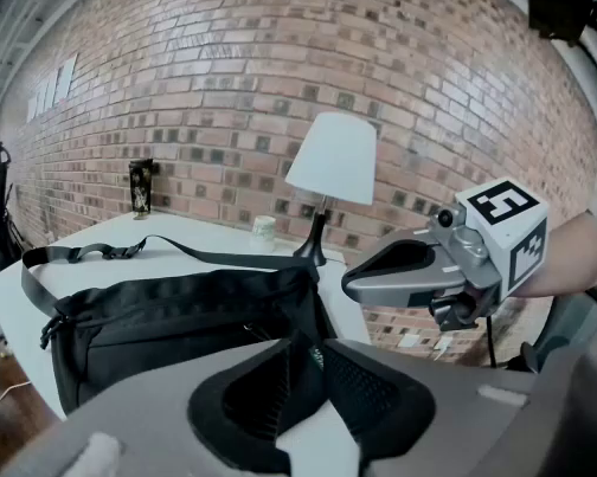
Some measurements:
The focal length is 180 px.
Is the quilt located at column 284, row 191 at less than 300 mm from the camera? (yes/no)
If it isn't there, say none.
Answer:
none
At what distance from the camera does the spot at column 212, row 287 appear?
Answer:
226 mm
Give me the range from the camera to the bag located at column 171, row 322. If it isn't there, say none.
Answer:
157 mm
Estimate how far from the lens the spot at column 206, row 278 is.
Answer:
233 mm
